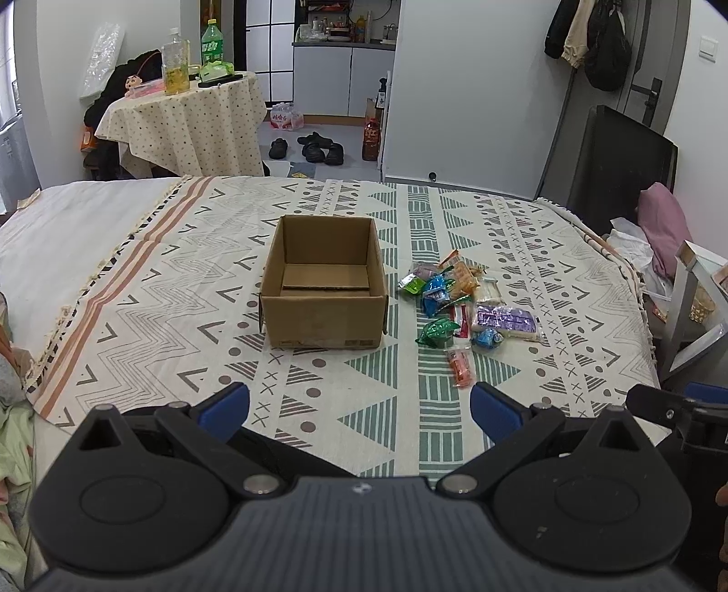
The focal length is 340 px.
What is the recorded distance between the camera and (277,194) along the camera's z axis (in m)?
0.776

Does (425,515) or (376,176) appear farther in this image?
(376,176)

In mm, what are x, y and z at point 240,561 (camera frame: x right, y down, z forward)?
(-19, 40, 38)

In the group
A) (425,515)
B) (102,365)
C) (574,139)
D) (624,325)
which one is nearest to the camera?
(425,515)

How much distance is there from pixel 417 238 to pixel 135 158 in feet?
3.948

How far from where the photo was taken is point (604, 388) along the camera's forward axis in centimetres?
41.0

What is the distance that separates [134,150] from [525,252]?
1090mm

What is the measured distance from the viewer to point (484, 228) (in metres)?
0.708

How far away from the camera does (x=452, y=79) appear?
1358 millimetres

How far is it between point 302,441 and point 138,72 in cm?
145.8

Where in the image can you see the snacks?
(460, 310)

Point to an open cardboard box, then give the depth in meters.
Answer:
(324, 313), 0.392 meters

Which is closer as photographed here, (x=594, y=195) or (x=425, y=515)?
(x=425, y=515)

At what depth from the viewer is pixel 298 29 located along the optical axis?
7.021ft

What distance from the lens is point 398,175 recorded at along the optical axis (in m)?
1.779

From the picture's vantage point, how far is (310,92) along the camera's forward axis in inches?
94.19

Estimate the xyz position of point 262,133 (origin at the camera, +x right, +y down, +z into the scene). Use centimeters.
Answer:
(-76.7, -132.1, 232.2)

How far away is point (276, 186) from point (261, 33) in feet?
9.157

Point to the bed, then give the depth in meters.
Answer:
(455, 218), 0.729 meters

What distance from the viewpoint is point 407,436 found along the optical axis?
37.3cm
